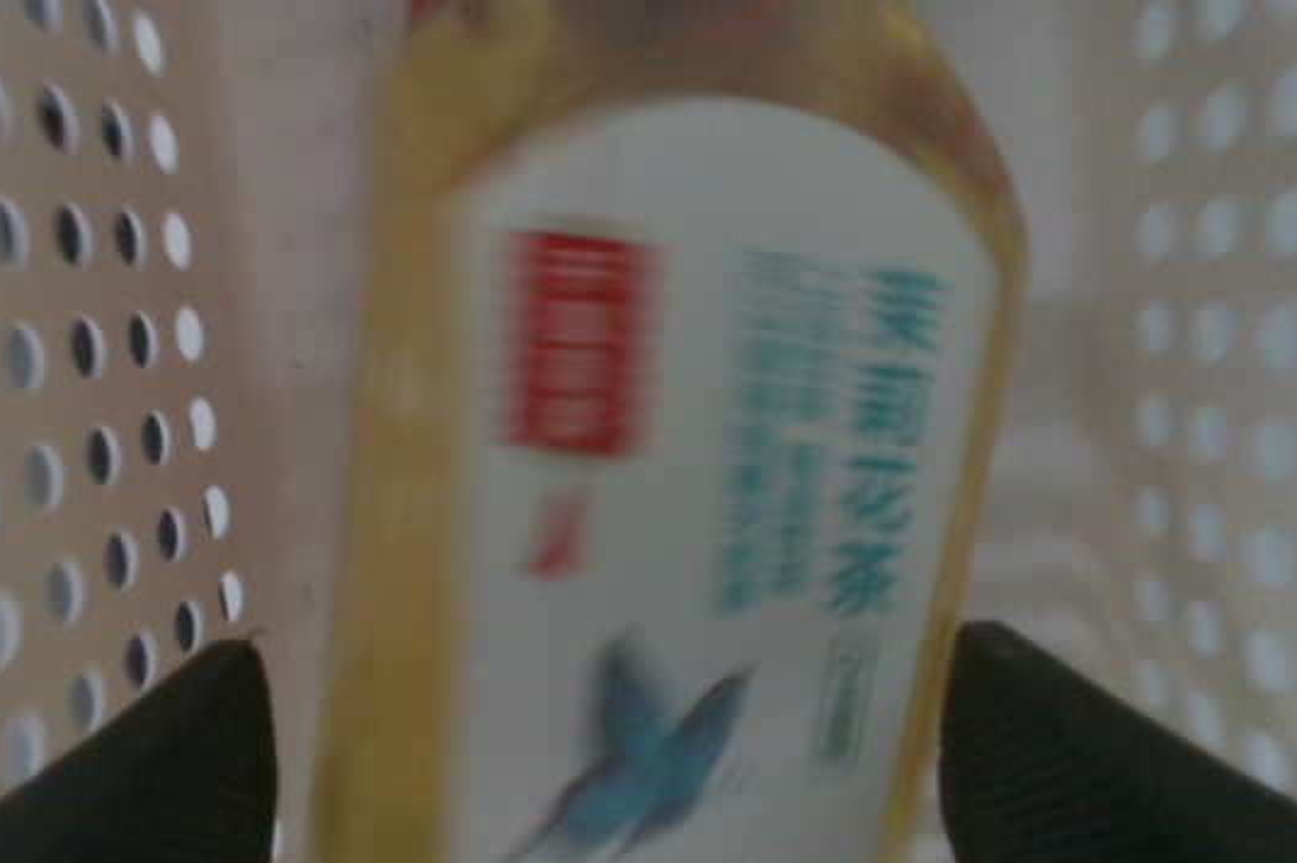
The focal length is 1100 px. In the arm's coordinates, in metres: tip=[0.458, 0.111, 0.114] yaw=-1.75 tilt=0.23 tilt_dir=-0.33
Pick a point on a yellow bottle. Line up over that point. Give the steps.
Yellow bottle: pixel (677, 461)
Where the gripper would land: (603, 715)
Gap right in the image ~ 0.009 m
Gap up in the image ~ 0.028 m
Image right, in the arm's axes = (cos(yaw), sin(yaw)) = (cos(-1.75), sin(-1.75)) = (-0.178, -0.984)
Image up, in the arm's axes = (-sin(yaw), cos(yaw)) = (0.984, -0.178)
Move = gap right * image right + gap up * image up = 0.009 * (-0.178, -0.984) + 0.028 * (0.984, -0.178) = (0.026, -0.014) m
Goal = tip + move = (0.458, 0.111) + (0.026, -0.014) = (0.484, 0.097) m
Length of the move = sqrt(0.026**2 + (-0.014)**2) = 0.030 m
Lined up to begin with (within 0.02 m)? 0.030 >= 0.02, so no
